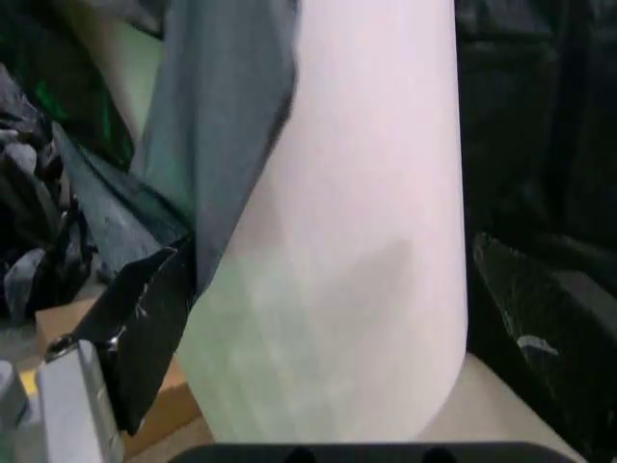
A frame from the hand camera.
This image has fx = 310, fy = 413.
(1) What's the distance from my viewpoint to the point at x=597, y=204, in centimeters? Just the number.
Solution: 23.1
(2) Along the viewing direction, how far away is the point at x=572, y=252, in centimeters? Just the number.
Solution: 24.3
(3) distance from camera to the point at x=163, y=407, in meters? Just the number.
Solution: 0.458
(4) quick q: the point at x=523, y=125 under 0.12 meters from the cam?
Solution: no
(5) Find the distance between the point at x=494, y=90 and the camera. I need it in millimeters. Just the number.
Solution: 275
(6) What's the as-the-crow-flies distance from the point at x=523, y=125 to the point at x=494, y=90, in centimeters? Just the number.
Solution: 3.5
